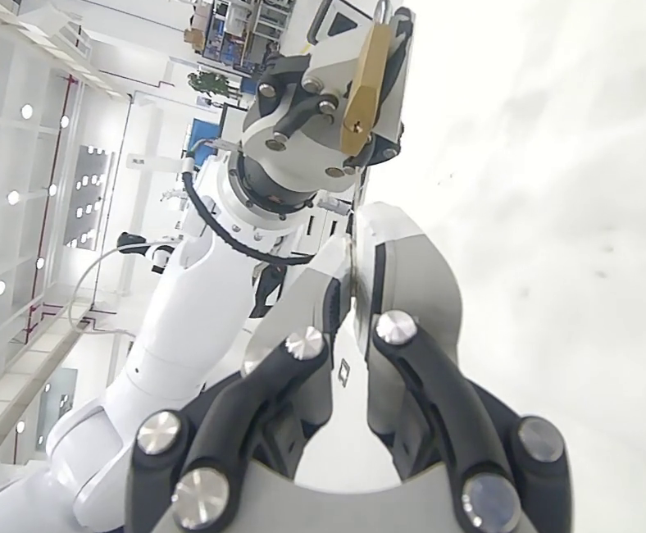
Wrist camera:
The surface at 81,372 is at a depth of 228.9 in.
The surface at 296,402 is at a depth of 3.4 in.
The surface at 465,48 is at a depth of 16.2 in.
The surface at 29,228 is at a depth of 217.3 in.
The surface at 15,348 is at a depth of 214.7 in.
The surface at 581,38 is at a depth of 10.7 in.
